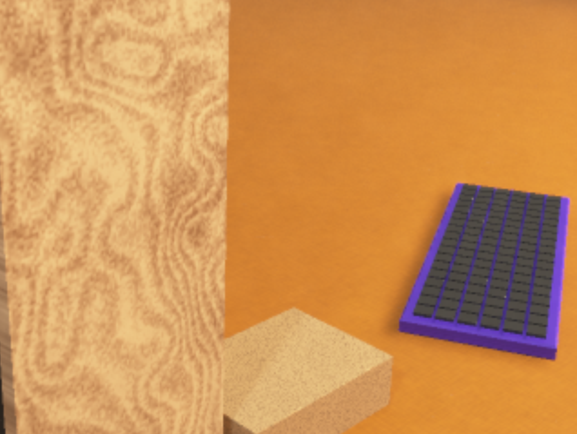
Prompt: Not the pixel distance, the real one: how far is the spot at (x=322, y=335) from the keyboard at (x=494, y=273)?
Response: About 24.2 cm.

Prompt: Distance of the box at (x=294, y=391) from the lens?
Response: It's about 65.6 cm away.

Prompt: So how far away from us is the keyboard at (x=494, y=273) in this picture?
Response: Looks like 89.8 cm.

Prompt: If I'm looking through this camera, how far away is the spot at (x=552, y=305)?
Response: Approximately 84.8 cm.

